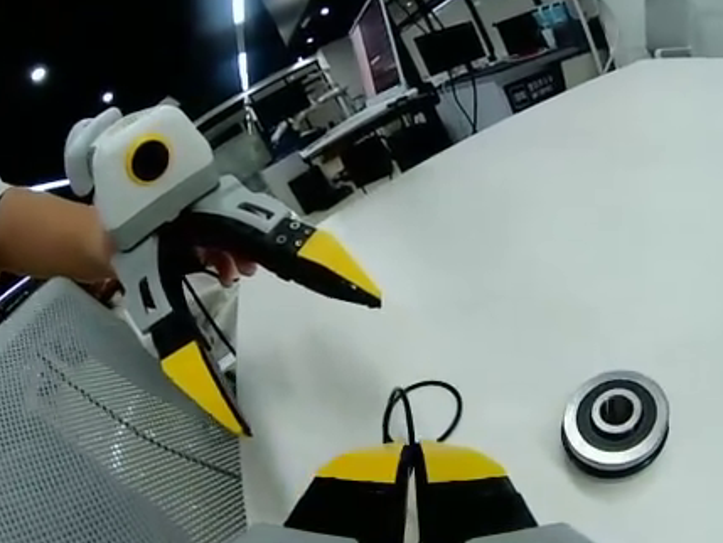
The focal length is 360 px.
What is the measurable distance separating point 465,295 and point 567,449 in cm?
13.9

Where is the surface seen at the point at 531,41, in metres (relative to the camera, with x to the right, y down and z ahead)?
(1.313, -1.872, 2.197)

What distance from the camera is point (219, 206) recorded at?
198 millimetres

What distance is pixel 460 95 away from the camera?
1.849 metres

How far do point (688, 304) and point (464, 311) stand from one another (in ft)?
0.459

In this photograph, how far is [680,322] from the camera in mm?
121

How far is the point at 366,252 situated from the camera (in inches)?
15.13

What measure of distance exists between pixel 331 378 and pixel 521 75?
6.632 feet

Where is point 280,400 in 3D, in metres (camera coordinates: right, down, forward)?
(-0.059, 0.091, 0.238)

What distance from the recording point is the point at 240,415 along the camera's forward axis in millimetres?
133

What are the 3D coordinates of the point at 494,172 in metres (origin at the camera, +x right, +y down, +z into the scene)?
(0.159, -0.120, 0.399)

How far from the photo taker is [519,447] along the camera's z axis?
126 mm

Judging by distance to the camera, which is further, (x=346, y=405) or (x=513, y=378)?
(x=346, y=405)

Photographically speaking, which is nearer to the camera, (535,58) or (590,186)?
(590,186)

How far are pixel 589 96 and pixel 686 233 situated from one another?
1.664 ft

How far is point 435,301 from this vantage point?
24.7 centimetres

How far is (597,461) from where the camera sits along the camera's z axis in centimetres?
8.9

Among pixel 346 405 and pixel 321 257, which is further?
pixel 346 405

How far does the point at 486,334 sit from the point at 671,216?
6.46 inches

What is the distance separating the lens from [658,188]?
210 mm

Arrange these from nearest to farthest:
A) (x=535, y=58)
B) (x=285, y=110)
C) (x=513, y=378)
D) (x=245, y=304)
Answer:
1. (x=513, y=378)
2. (x=245, y=304)
3. (x=535, y=58)
4. (x=285, y=110)

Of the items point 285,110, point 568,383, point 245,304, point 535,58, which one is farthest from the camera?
point 285,110

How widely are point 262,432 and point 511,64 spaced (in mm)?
2165
